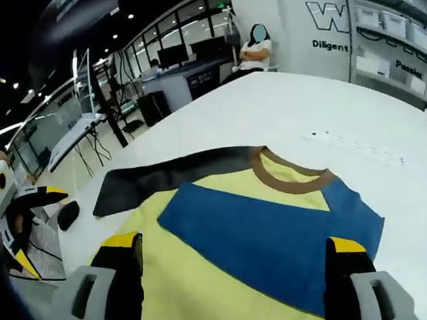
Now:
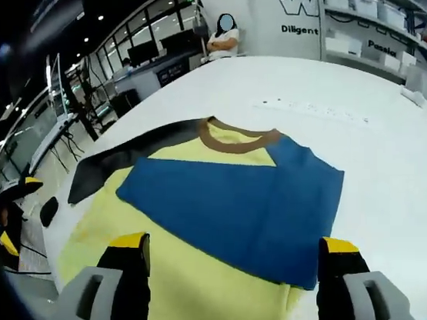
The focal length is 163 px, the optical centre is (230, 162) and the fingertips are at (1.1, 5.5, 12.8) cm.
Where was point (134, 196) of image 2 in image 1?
[178, 226]
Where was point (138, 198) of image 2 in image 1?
[183, 228]
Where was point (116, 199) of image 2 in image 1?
[157, 227]
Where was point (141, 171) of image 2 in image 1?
[185, 198]
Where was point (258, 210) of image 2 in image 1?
[312, 255]
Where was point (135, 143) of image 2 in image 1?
[177, 164]
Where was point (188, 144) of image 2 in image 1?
[238, 175]
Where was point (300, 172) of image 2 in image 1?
[349, 218]
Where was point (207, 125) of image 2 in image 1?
[259, 156]
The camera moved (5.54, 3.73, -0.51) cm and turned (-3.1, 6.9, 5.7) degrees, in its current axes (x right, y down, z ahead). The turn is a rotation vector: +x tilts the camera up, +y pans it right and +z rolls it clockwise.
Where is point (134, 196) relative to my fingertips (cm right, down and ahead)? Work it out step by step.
Match in image 1: (178, 226)
Lens distortion: too large to triangulate
Depth by eye ≈ 20.4 cm
Right of the camera ≈ -14.1 cm
Down from the camera ≈ 4.9 cm
Offset = (right, down, depth) − fingertips = (-14.1, 4.9, 20.4) − (1.1, 5.5, 12.8) = (-15.2, -0.6, 7.6) cm
Would closing now pinch that exact spot? no
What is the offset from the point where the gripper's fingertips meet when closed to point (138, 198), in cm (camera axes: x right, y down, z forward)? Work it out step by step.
Match in image 1: (183, 228)
Lens distortion: too large to triangulate
Depth by eye ≈ 20.1 cm
Right of the camera ≈ -13.2 cm
Down from the camera ≈ 5.0 cm
Offset = (right, down, depth) − fingertips = (-13.2, 5.0, 20.1) − (1.1, 5.5, 12.8) = (-14.3, -0.5, 7.3) cm
Would closing now pinch that exact spot? no
